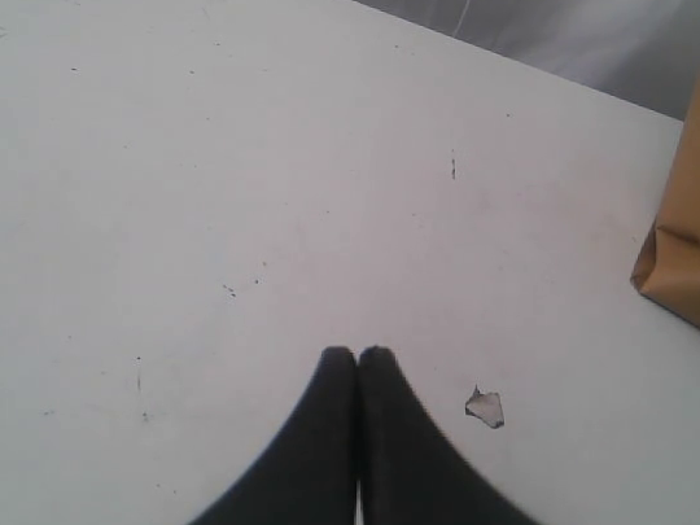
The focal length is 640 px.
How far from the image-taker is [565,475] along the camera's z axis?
30.9cm

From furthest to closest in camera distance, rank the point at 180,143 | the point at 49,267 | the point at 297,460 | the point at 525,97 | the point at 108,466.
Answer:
the point at 525,97, the point at 180,143, the point at 49,267, the point at 108,466, the point at 297,460

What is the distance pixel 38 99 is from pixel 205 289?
175mm

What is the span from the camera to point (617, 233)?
48.7cm

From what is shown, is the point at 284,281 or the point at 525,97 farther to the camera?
the point at 525,97

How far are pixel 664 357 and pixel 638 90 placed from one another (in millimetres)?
480

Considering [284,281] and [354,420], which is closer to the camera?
[354,420]

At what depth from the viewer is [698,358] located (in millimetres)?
408

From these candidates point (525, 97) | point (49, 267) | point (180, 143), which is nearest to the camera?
point (49, 267)

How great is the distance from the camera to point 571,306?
0.403m

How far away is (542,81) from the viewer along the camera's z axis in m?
0.664

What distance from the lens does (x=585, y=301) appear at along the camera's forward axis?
412 mm

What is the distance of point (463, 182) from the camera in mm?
469

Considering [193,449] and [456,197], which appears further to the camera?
[456,197]

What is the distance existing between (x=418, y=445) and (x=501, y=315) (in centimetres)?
30.2

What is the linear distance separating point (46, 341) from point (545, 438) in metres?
0.234

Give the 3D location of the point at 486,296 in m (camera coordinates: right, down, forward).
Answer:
(0.082, 0.020, 0.383)

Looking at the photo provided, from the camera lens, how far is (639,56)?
74.5 cm

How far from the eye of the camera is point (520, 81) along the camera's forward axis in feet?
2.120

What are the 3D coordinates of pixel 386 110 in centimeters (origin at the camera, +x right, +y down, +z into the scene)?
(3.0, -12.3, 51.1)

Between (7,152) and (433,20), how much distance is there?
56.0 centimetres

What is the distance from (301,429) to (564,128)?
1.860 ft

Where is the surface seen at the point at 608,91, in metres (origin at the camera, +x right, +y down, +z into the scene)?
(0.316, -0.209, 0.774)
